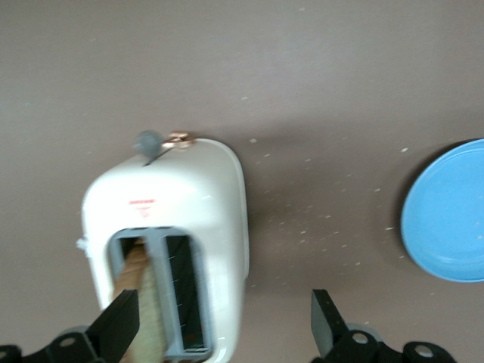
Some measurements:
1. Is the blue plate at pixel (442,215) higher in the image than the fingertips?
Yes.
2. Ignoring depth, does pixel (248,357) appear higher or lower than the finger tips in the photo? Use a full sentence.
In the photo, pixel (248,357) appears lower than the finger tips.
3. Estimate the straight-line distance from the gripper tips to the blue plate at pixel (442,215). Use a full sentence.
The straight-line distance between the gripper tips and the blue plate at pixel (442,215) is 36.2 centimeters.
